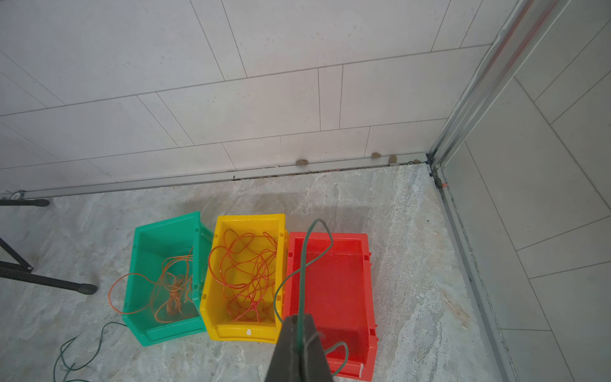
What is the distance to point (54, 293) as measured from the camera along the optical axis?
453 mm

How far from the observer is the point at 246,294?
15.31 inches

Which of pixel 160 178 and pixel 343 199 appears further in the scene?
pixel 160 178

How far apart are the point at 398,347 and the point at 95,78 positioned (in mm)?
611

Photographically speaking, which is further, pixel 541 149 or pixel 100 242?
pixel 100 242

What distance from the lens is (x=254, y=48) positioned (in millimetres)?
301

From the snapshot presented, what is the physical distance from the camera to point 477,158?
0.36 meters

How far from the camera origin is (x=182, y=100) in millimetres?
367

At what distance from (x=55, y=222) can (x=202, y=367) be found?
1.722 ft

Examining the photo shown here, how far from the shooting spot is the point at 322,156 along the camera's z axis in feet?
1.63

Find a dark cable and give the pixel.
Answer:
[305, 261]

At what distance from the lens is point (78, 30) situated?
281 mm

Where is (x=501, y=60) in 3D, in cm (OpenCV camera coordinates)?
(26.9, -17.3, 27.9)

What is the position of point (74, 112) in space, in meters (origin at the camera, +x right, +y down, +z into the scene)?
(-0.399, -0.151, 0.385)

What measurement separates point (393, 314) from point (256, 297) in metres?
0.23

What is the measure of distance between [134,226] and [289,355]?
1.847ft

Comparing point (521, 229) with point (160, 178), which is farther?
point (160, 178)

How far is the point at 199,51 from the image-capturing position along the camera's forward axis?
0.995 ft
